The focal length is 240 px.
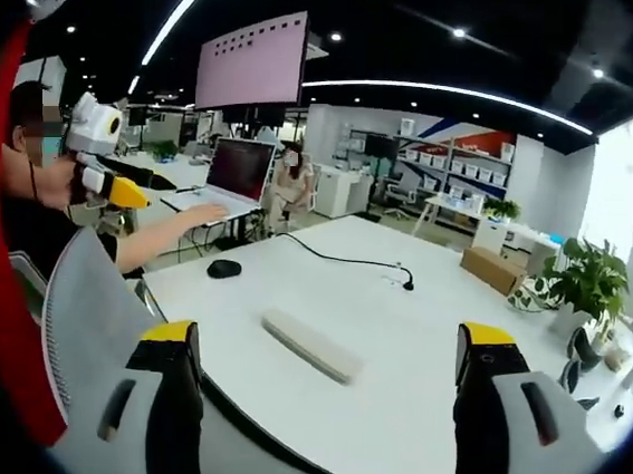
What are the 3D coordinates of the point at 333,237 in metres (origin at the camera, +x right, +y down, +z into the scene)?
(0.074, 0.000, 1.045)

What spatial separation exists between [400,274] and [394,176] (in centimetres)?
523.5

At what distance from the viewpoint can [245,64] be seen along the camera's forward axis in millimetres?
672

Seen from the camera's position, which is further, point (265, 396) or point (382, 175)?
point (382, 175)

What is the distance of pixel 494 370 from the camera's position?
0.184 ft

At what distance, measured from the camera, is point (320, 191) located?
409.0cm

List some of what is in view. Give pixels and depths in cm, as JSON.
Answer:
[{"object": "dark mouse", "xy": [223, 268], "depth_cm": 60.9}]

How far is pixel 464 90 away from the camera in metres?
3.028

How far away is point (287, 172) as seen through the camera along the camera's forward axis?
2633mm

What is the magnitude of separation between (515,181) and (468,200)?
2.434m

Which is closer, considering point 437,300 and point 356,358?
point 356,358

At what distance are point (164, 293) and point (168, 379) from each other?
53.9 cm

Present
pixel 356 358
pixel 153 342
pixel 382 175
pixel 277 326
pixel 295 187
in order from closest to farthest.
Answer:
pixel 153 342, pixel 356 358, pixel 277 326, pixel 295 187, pixel 382 175

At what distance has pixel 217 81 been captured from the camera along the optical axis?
2.484ft

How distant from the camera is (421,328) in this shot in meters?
0.529

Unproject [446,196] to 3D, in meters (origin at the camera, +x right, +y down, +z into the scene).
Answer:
(2.079, -0.620, 3.346)

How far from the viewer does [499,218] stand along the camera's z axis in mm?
2618

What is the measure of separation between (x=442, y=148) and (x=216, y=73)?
19.161ft
